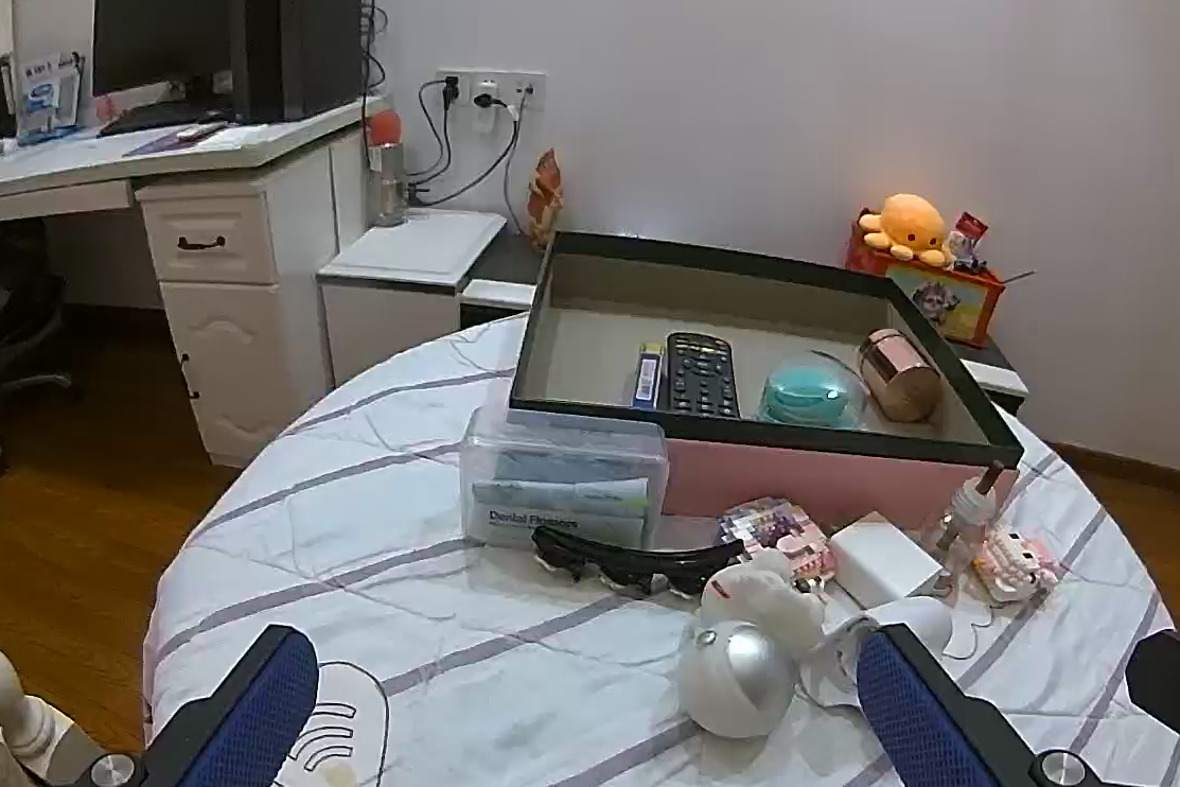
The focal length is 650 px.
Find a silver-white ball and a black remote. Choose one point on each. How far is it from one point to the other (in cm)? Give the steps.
Silver-white ball: at (735, 674), depth ~ 21.3 cm
Black remote: at (700, 382), depth ~ 38.9 cm
Offset across the image ~ 11.8 cm
Depth offset = 38.9 - 21.3 = 17.6 cm
Straight-line distance = sqrt(offset across the image**2 + depth offset**2) = sqrt(11.8**2 + 17.6**2) = 21.2 cm
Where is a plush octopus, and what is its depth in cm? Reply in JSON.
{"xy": [905, 229], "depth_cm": 115.5}
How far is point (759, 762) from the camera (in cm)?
21.9
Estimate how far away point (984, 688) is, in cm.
24.2
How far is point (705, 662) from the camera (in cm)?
21.8
